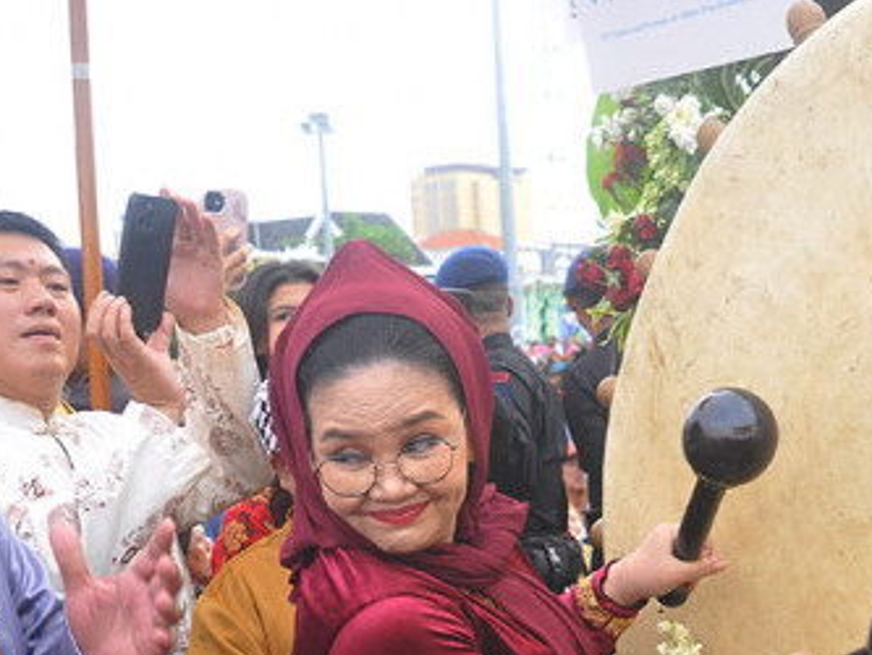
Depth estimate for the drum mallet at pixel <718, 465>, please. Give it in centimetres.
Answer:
190
